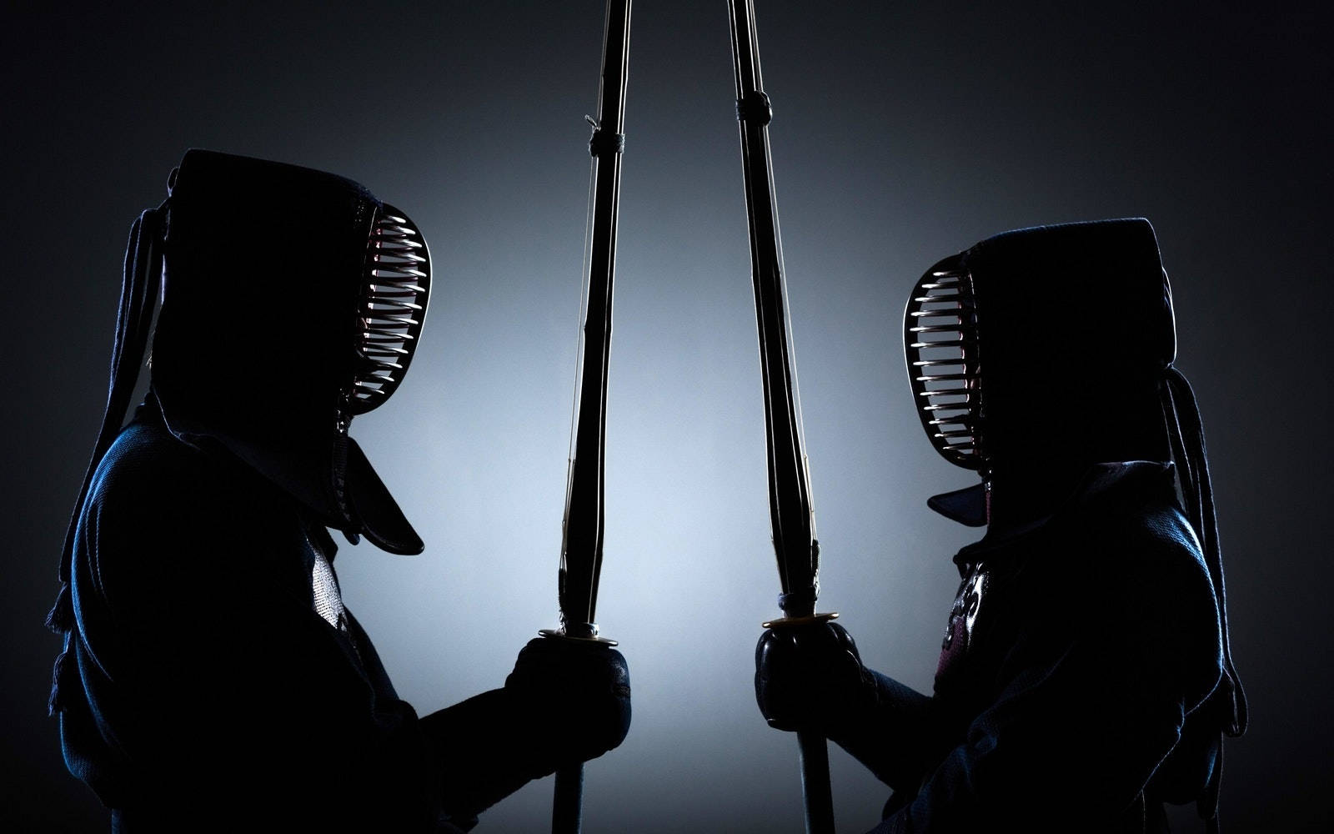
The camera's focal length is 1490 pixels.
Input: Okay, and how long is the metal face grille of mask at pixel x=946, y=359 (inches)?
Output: around 9.3 inches
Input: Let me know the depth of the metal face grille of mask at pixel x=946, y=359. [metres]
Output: around 1.768 metres
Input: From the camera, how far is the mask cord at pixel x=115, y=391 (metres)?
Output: around 1.584 metres
